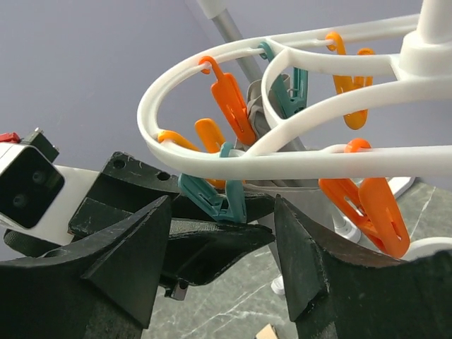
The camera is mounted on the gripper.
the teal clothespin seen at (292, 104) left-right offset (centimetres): 4 to the right
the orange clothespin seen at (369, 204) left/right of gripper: right
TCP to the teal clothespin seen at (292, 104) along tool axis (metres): 0.07
